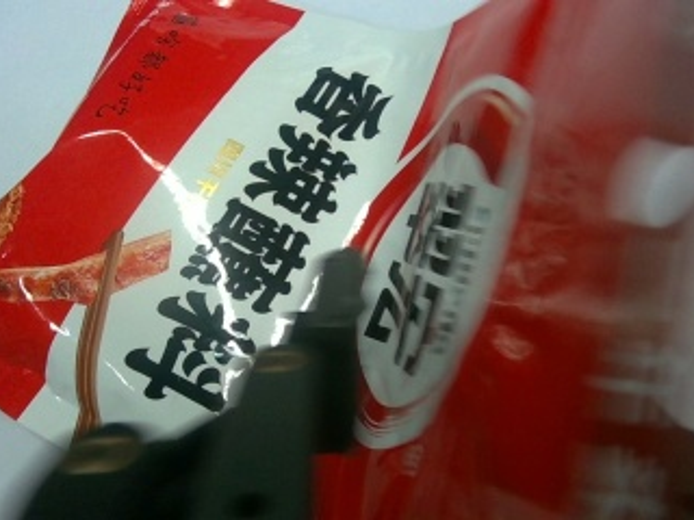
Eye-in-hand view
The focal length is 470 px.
(1) From where this photo was taken, how far away is the bag located at (235, 217)? Answer in millimetres. No need to be exact.
Solution: 134 mm
(2) How far is the point at (256, 68) from me, looking through this camera? Answer in millimetres. No need to be exact.
Solution: 158 mm
(3) Who's farther from the camera here, the point at (374, 63) or the point at (16, 150)?
Solution: the point at (16, 150)
